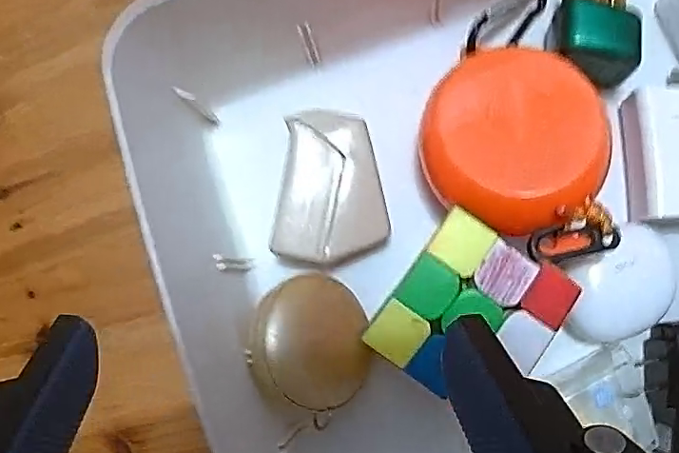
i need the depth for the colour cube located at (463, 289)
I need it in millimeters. It's about 177 millimeters away.
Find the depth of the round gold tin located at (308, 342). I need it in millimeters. Its depth is about 203 millimeters.
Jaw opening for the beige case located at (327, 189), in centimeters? I'd say 4.0 centimeters.
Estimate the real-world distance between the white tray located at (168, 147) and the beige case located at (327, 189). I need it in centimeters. That's roughly 6.2 centimeters.
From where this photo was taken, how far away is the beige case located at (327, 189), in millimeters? 222 millimeters or so.
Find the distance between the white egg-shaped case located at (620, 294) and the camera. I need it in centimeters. The depth is 19.6 centimeters.
